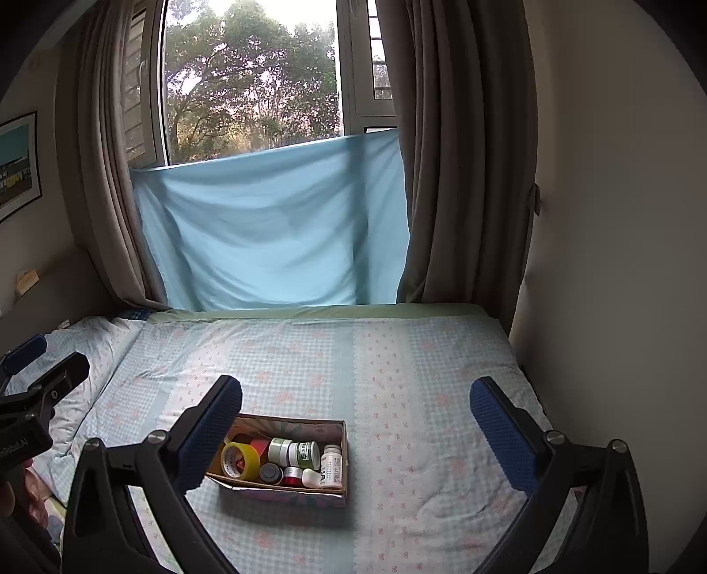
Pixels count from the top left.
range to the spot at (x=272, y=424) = 565 mm
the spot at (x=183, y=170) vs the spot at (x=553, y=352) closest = the spot at (x=553, y=352)
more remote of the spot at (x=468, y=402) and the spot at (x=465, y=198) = the spot at (x=465, y=198)
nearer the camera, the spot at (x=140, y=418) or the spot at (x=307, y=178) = the spot at (x=140, y=418)
